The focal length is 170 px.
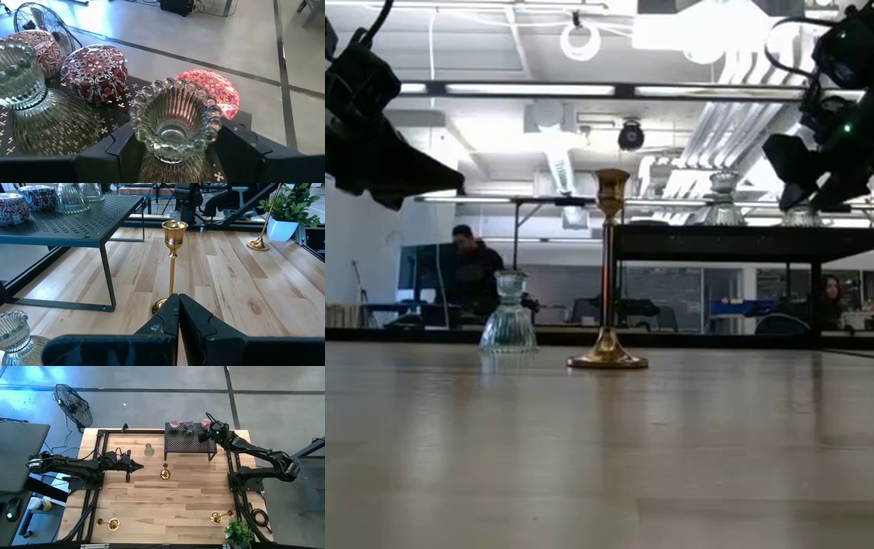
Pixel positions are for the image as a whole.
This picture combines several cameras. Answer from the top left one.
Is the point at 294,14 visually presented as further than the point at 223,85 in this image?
Yes

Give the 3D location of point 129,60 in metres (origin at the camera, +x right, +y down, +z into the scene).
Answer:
(-0.398, -0.348, 1.822)

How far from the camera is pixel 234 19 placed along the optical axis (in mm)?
2507

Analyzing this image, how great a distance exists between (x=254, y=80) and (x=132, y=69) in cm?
123.9

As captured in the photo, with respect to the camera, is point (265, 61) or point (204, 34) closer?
point (265, 61)

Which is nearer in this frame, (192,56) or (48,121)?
(48,121)

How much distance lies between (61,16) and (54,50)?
113.43 inches

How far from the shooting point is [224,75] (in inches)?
66.77

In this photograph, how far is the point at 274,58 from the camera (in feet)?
6.209

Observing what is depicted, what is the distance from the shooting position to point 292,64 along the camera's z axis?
1828 millimetres

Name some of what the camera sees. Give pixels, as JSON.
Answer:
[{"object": "clear ribbed glass holder", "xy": [174, 119]}]

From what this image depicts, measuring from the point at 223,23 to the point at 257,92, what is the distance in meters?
1.357

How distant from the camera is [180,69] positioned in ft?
5.718

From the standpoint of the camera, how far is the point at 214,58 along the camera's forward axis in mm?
1874

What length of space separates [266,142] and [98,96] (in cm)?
14.1

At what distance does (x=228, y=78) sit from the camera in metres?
1.660

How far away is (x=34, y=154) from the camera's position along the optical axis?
0.399ft

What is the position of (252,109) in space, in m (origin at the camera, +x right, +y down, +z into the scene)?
(0.750, 0.153, 1.407)
